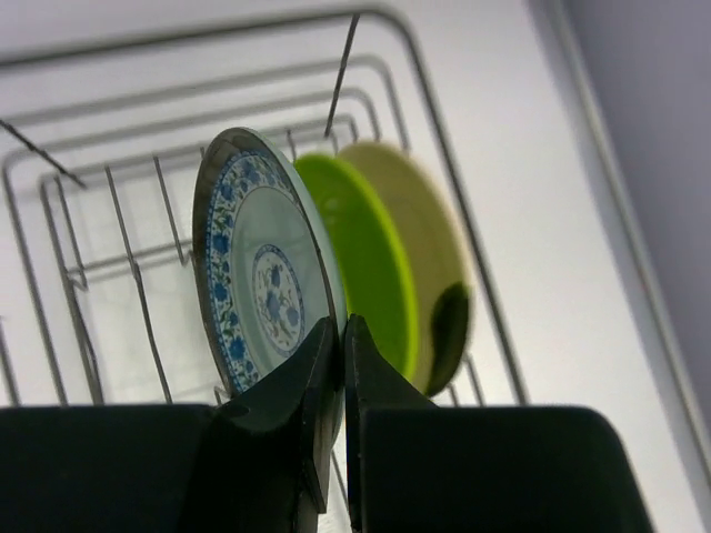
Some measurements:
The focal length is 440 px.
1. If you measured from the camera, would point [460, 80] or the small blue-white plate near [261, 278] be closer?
the small blue-white plate near [261, 278]
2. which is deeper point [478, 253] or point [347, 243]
point [478, 253]
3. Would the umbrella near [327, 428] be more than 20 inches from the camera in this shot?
I can't find the umbrella in this picture.
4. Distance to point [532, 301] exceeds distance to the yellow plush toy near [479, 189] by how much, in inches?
I can't find the yellow plush toy in this picture.
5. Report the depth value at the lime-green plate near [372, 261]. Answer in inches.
around 7.7 inches
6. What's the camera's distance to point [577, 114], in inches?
around 15.4 inches
